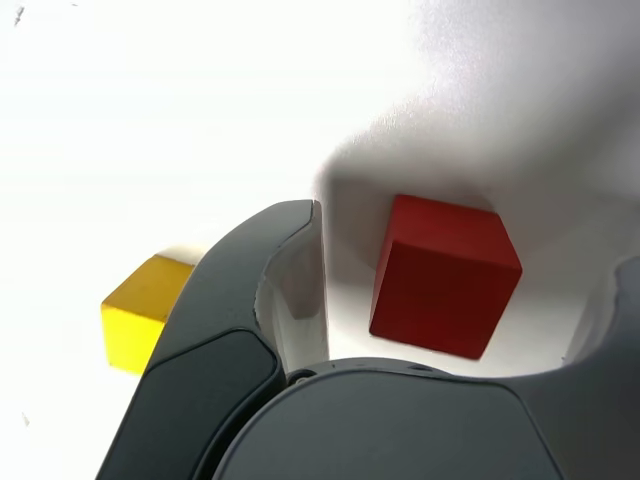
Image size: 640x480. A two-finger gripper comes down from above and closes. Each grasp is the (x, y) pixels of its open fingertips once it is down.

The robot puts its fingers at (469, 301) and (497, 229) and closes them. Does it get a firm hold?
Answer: No

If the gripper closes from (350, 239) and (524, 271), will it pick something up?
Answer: Yes

